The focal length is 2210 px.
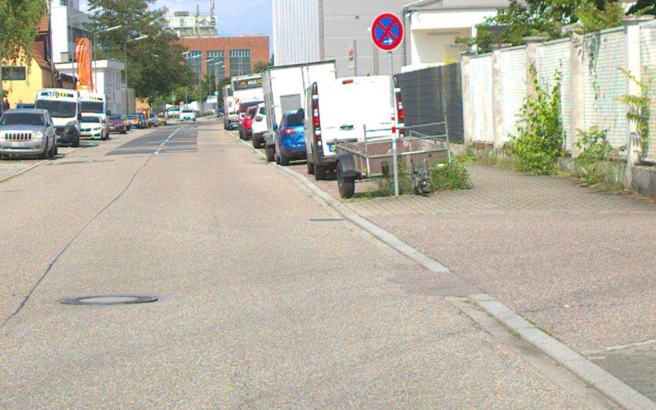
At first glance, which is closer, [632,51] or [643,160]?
[643,160]

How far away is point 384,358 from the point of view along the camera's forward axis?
1355 centimetres

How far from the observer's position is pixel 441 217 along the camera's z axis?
1117 inches

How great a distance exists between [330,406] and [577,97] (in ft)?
87.8

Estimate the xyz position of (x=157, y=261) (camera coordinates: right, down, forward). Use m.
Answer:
(-1.67, 0.55, 21.65)

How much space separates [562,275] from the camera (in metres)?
18.9

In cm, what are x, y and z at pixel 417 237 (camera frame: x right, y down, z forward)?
(101, 36, 2496)

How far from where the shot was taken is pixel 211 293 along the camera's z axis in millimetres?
18170

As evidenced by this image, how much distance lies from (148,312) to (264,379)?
4136 mm

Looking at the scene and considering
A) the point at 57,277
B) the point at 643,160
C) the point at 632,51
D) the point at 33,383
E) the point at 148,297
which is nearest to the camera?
the point at 33,383

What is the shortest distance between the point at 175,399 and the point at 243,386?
62 cm

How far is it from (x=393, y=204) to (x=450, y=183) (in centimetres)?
214

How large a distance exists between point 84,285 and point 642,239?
654cm

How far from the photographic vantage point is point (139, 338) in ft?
48.6

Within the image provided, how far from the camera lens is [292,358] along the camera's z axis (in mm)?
13535

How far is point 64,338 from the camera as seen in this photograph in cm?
1493

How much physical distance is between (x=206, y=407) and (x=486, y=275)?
8.31 meters

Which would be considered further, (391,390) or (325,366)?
(325,366)

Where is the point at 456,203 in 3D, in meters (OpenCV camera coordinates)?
(1.81, -0.03, 31.39)

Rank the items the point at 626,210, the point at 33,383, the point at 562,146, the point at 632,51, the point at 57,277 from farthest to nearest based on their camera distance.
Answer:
the point at 562,146
the point at 632,51
the point at 626,210
the point at 57,277
the point at 33,383

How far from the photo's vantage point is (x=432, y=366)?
13.1m

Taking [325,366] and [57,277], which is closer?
[325,366]

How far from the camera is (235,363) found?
43.8 feet
